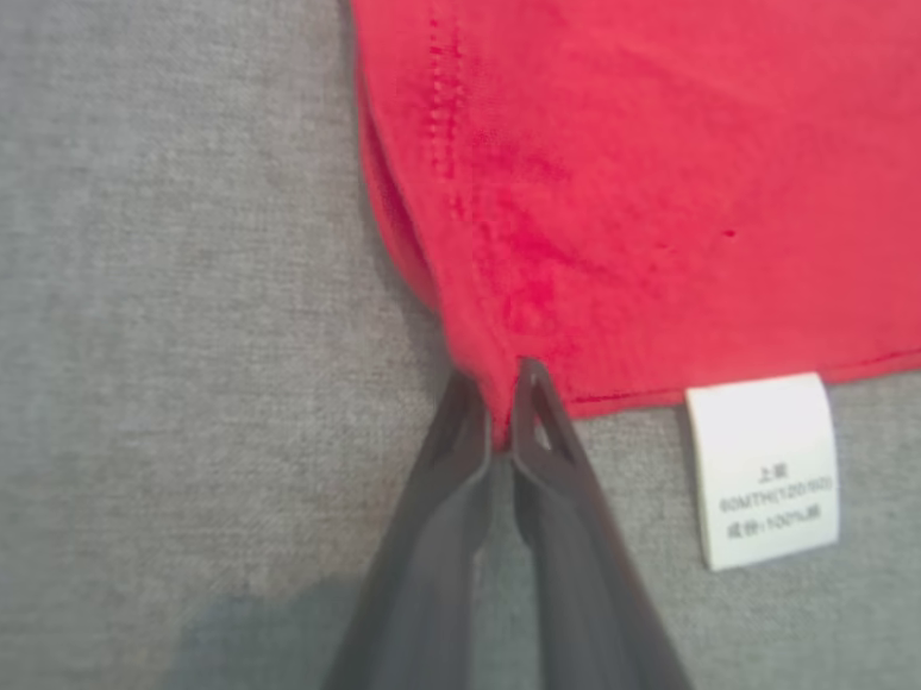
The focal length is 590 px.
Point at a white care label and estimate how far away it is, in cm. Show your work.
Location: (762, 421)
Endpoints: (753, 382), (777, 557)
Span in pixels = √((777 − 753)² + (557 − 382)²) = 177 px
Actual span ≈ 3.1 cm
Distance = focal length × actual span / span in pixels = 590 × 3.1 / 177 = 10.3 cm
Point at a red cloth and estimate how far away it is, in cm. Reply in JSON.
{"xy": [825, 126], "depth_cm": 12.7}
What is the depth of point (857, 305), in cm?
11.7
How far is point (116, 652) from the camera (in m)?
0.081
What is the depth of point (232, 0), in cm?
10.7
